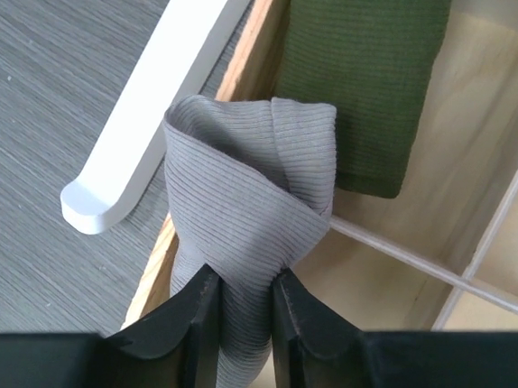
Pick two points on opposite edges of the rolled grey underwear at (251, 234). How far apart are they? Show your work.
True span ~ 9.4 cm
Edge pixels: (249, 101), (254, 379)
Span in the image = sqrt((254 - 249)**2 + (379 - 101)**2) = 278 px
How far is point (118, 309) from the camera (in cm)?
23.2
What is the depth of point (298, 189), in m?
0.13
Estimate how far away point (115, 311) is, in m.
0.23
